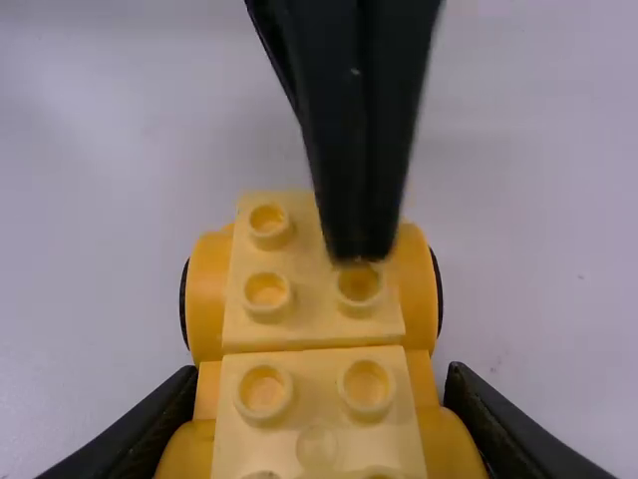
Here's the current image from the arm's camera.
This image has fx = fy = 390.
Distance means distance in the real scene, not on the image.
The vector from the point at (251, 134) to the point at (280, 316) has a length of 118 millimetres.
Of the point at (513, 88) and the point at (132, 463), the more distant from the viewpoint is the point at (513, 88).
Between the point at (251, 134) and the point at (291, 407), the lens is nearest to the point at (291, 407).
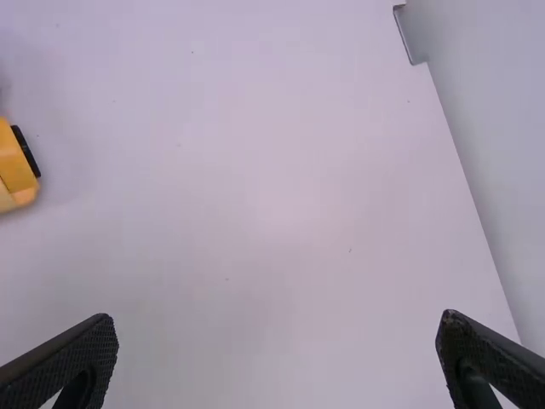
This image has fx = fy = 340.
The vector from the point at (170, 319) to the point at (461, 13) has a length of 408 millimetres.
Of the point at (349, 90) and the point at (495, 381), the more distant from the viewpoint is the point at (349, 90).
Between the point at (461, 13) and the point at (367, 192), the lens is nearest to the point at (367, 192).
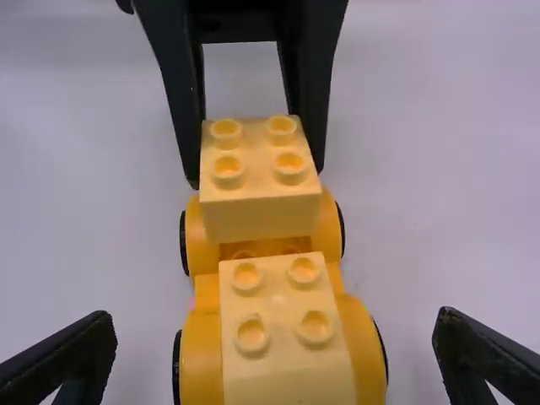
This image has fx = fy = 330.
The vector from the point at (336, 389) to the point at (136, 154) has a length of 162 millimetres.
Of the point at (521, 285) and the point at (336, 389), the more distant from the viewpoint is the point at (521, 285).
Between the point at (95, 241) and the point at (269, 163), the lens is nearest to the point at (269, 163).
